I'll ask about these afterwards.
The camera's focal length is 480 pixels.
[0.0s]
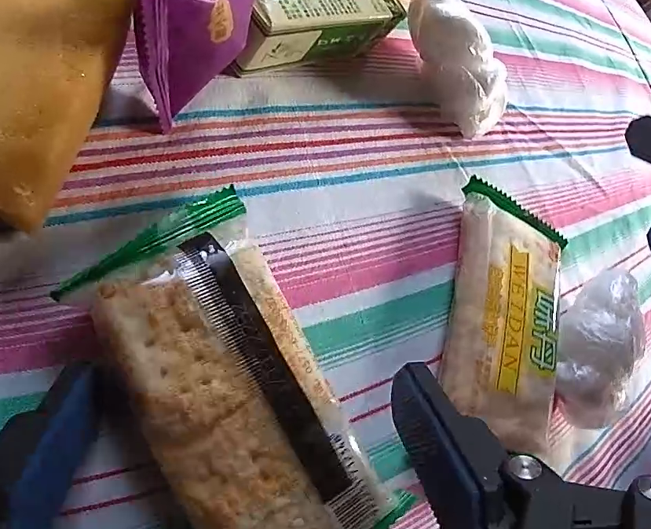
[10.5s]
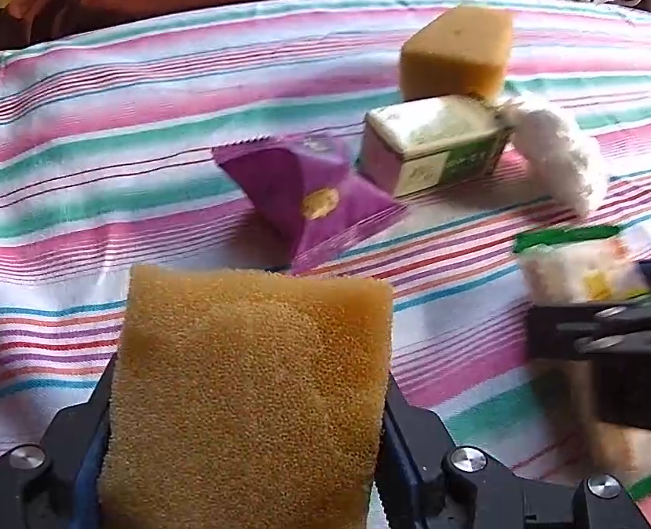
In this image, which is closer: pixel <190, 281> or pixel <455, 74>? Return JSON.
{"estimate": "pixel <190, 281>"}
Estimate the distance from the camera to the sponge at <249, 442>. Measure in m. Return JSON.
{"estimate_m": 0.085}
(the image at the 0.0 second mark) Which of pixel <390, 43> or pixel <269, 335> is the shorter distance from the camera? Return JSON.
{"estimate": "pixel <269, 335>"}
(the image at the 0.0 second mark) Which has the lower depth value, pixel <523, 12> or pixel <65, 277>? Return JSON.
{"estimate": "pixel <65, 277>"}
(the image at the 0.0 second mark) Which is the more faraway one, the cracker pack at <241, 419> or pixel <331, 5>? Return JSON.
{"estimate": "pixel <331, 5>"}
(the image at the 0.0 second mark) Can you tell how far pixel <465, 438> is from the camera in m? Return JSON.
{"estimate_m": 0.091}
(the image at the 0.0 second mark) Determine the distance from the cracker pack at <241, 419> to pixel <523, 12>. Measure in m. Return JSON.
{"estimate_m": 0.341}
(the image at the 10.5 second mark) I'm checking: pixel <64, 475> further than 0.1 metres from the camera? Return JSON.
{"estimate": false}
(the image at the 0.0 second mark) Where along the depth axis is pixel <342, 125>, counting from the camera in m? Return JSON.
{"estimate_m": 0.184}
